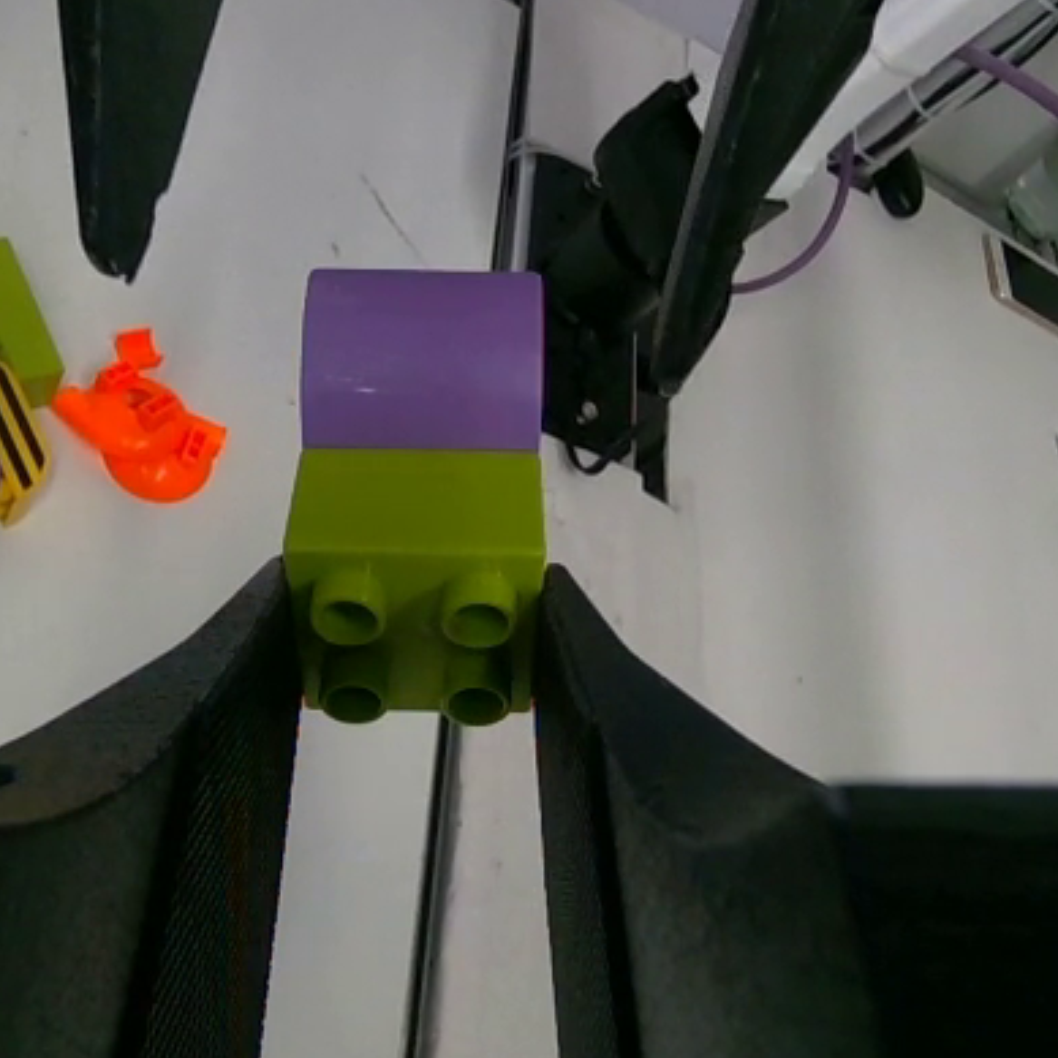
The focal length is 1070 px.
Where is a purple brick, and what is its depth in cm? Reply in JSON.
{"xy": [422, 365], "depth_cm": 13.8}
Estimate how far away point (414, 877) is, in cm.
43.4
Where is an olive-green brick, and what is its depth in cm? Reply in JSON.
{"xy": [417, 588], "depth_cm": 12.8}
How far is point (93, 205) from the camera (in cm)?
14.4
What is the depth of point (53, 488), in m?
0.429
